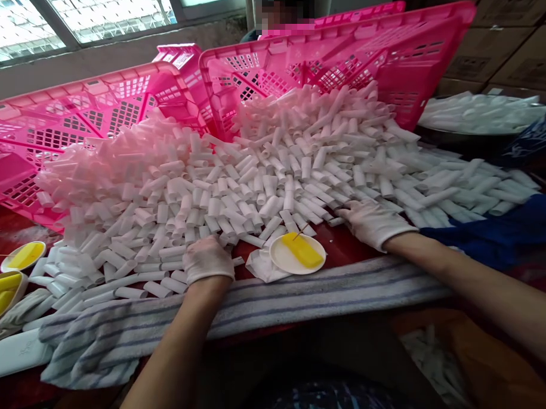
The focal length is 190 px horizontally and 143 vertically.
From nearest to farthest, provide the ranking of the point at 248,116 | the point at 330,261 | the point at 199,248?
the point at 199,248, the point at 330,261, the point at 248,116

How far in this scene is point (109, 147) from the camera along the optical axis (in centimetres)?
40.7

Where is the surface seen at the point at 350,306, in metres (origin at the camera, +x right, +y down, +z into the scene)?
(0.116, 0.208, 0.309)

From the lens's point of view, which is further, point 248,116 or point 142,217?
point 248,116

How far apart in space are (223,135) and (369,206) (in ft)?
1.37

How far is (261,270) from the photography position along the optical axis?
1.155 ft

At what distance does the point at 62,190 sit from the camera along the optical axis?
37.2 centimetres

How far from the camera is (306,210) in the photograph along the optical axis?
0.43 meters

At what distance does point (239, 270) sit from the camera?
368 millimetres

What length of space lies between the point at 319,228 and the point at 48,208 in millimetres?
617

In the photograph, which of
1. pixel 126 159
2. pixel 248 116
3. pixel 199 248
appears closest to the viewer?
pixel 199 248

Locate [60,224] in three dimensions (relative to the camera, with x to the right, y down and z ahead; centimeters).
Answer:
(-49.1, 6.2, 35.9)

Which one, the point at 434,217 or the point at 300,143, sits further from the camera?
the point at 300,143

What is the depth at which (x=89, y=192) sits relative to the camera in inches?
15.43

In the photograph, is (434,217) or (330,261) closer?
(330,261)

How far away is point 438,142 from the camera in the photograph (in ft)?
1.98

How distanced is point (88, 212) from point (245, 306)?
0.44 meters

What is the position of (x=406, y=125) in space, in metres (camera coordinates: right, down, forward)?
(0.314, -0.252, 0.511)

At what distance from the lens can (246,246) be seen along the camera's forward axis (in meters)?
0.40

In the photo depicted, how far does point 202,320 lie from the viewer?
239 mm

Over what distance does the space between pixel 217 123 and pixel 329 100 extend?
0.31m

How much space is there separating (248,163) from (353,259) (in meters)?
0.35

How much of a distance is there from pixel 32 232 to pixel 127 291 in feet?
1.56
